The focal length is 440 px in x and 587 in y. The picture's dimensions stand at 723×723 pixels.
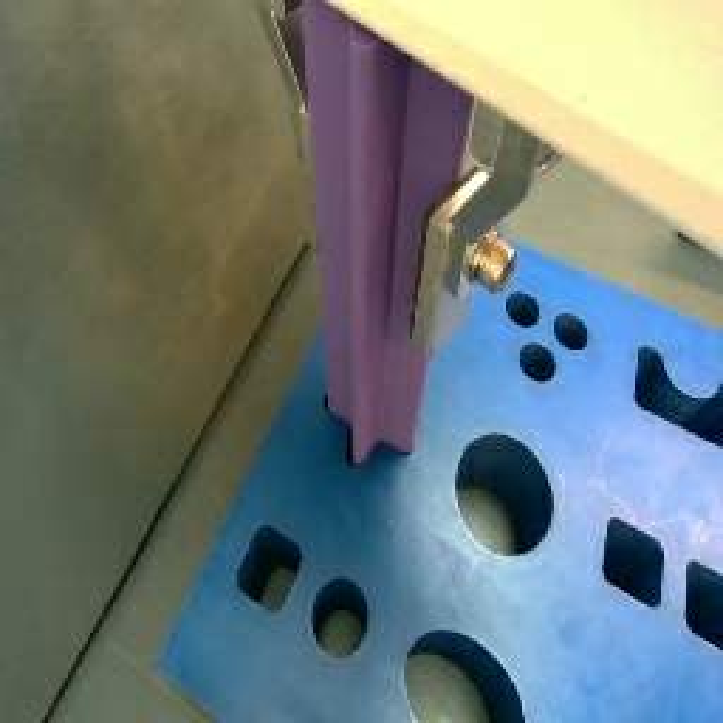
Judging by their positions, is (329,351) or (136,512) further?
(136,512)

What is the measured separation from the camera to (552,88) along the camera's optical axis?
6.3 cm

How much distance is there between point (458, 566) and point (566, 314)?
11.6 cm

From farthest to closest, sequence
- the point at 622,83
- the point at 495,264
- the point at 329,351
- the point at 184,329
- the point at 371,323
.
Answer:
the point at 184,329, the point at 329,351, the point at 371,323, the point at 495,264, the point at 622,83

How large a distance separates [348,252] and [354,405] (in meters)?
0.05

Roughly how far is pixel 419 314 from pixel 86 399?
0.580ft

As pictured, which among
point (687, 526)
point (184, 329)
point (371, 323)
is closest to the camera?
point (371, 323)

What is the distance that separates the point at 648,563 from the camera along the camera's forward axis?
0.19 meters

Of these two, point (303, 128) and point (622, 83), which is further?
point (303, 128)

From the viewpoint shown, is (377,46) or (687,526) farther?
(687,526)

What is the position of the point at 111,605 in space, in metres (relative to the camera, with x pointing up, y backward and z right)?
(-0.093, -0.225, -0.124)

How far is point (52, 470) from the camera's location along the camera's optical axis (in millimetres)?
205

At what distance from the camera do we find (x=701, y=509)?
19.4 cm

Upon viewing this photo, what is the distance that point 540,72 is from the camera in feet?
0.21

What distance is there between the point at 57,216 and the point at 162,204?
0.05 meters

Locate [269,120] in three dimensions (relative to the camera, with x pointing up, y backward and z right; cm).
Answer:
(12.7, -30.4, -5.7)

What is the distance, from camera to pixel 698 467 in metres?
0.20

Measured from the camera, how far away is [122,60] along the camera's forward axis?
23.9 centimetres

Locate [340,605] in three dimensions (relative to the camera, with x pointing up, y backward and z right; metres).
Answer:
(-0.075, -0.182, -0.005)

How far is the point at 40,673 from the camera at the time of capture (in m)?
0.20

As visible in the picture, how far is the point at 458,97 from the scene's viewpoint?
9.6 cm

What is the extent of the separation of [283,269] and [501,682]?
0.22 metres

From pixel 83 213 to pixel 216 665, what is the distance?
175 millimetres
